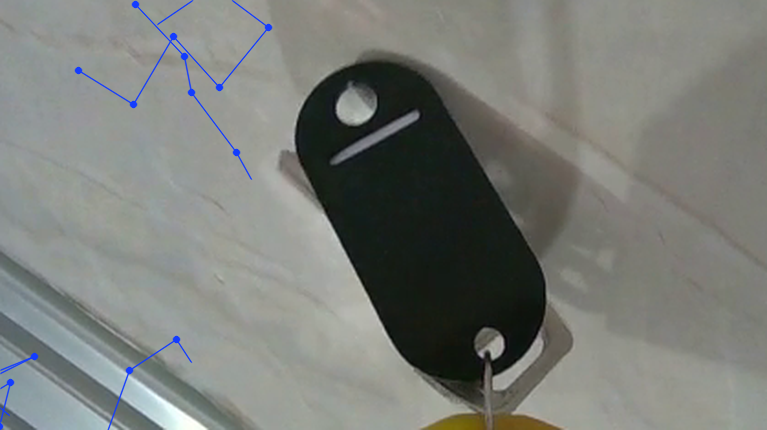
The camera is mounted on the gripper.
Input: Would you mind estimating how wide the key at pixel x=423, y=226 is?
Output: Looks like 2.2 centimetres.
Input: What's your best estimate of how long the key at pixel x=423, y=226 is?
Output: It's about 4.9 centimetres long.
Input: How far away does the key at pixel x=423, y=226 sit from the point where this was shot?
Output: About 9.6 centimetres from the camera.
